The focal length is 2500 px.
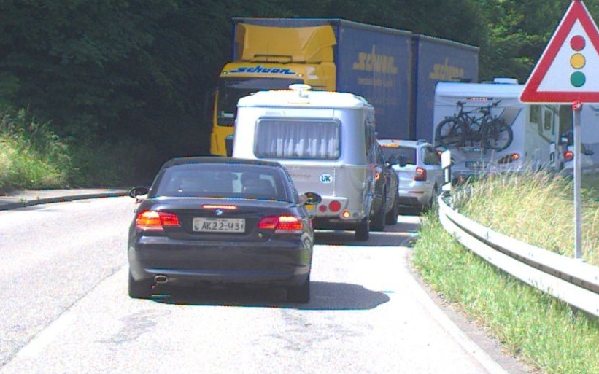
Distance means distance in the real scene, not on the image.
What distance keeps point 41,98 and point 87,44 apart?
1.84m

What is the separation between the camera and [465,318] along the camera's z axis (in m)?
22.5

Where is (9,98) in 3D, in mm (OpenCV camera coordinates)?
(-6431, -1957, 55492)

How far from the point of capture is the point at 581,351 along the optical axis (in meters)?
16.6

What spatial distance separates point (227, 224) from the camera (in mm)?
22984

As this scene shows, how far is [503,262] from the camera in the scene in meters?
24.9

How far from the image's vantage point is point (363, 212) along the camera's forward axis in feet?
117

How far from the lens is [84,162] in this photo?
5408 centimetres

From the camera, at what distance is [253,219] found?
75.4 ft

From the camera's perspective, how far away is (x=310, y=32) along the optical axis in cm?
5759

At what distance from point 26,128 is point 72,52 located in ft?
9.70

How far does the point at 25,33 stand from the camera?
5701 cm

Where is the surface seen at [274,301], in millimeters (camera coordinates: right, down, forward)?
(-237, 1098, 24056)

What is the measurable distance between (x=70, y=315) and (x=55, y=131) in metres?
35.1

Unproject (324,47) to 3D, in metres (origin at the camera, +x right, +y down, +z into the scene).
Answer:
(0.58, -3.17, 57.19)

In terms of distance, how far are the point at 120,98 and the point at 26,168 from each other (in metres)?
7.60
